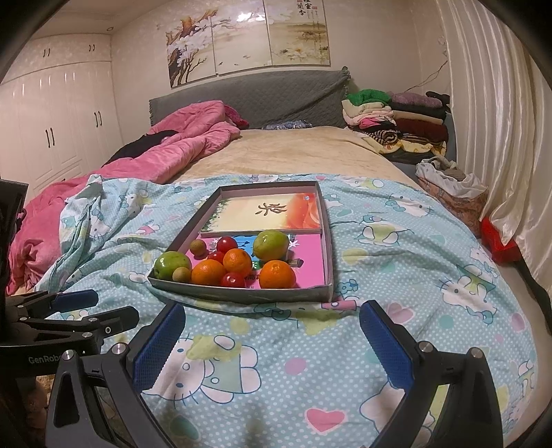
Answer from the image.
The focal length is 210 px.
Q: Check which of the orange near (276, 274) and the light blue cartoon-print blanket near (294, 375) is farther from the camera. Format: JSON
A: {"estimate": "orange"}
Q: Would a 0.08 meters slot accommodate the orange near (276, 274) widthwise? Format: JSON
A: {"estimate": true}
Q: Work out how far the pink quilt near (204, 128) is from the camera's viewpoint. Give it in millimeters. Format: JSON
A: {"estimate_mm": 1374}
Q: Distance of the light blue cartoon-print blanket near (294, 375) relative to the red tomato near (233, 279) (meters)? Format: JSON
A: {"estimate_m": 0.118}
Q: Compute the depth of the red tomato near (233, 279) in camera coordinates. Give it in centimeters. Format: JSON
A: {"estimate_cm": 22.4}
